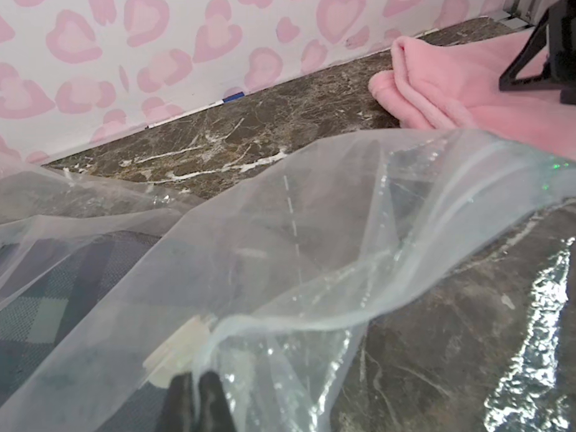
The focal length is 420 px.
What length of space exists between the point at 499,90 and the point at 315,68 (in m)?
0.25

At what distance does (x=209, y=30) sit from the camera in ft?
1.65

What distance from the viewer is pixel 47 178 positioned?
461mm

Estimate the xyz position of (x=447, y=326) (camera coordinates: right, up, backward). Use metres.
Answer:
(0.116, -0.075, -0.370)

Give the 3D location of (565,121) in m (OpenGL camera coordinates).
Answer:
(0.238, 0.083, -0.426)

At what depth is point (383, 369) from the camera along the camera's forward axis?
13.70 inches

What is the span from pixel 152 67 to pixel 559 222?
0.45 metres

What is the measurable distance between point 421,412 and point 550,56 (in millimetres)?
274

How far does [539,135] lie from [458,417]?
9.52 inches

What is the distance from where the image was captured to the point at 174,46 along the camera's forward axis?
1.618 ft

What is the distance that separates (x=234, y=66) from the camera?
0.55 m

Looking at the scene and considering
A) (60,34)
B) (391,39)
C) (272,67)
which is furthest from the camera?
(391,39)

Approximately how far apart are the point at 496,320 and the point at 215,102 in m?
0.37

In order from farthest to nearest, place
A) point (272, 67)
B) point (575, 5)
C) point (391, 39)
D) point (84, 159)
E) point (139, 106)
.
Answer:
point (391, 39) > point (272, 67) > point (139, 106) > point (84, 159) > point (575, 5)

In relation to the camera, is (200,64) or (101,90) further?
(200,64)

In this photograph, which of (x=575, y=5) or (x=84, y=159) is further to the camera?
(x=84, y=159)

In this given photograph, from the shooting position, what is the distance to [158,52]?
48.8 cm

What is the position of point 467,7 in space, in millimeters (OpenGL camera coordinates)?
(261, 298, -670)

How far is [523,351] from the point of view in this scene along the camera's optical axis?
36.1cm

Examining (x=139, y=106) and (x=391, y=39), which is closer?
(x=139, y=106)

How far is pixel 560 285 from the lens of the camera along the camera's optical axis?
395 mm

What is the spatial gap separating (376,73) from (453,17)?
0.19 metres

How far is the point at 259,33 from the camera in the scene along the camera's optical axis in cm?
53.9
